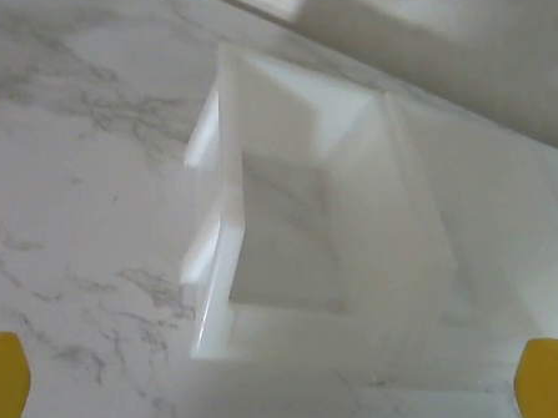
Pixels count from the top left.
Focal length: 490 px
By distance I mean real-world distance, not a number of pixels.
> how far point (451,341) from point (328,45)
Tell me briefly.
I get 368 mm.
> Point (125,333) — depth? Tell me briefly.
Roughly 249 mm from the viewpoint.
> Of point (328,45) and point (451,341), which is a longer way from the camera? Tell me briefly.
Point (328,45) is deeper.
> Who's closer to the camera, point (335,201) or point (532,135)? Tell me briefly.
Closer: point (335,201)
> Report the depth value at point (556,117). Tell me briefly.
The camera is 600 mm from point (556,117).
